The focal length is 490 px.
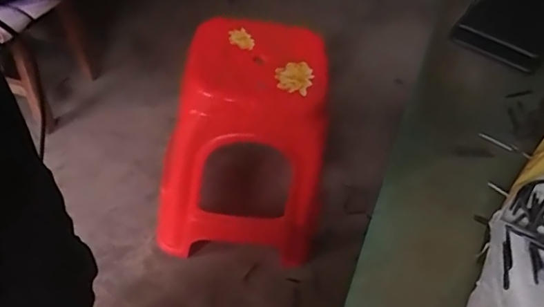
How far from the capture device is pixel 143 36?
203.9 cm

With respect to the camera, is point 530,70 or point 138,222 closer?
point 530,70

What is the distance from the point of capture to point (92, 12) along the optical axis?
6.628ft

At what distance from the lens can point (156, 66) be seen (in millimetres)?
2012

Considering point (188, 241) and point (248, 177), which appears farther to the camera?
point (248, 177)

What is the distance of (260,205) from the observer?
4.396 ft

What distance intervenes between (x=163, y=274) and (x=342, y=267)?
0.47 m

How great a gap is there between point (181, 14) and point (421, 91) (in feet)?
4.65

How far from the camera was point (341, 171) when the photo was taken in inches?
58.59

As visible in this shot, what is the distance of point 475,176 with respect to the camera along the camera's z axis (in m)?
0.69

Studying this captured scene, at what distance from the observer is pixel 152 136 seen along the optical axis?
1.52 metres

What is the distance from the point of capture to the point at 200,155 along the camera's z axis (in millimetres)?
1052

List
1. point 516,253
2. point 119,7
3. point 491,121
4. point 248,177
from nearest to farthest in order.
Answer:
point 516,253 → point 491,121 → point 248,177 → point 119,7

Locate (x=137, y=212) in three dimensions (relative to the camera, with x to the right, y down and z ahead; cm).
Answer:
(-36.3, 15.9, 133.1)

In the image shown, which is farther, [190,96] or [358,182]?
[358,182]

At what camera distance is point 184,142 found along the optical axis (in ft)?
3.56

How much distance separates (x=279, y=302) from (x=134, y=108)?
0.82m

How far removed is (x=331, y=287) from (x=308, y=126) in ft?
1.52

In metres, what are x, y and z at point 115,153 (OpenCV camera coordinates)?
(-0.473, 0.001, 1.497)

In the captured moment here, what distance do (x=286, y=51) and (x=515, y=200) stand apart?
1.895ft

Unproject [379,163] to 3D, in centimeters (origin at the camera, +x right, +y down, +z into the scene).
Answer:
(30.2, 2.8, 139.2)

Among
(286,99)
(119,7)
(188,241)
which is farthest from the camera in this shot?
(119,7)

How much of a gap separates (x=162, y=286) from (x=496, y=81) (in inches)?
34.22
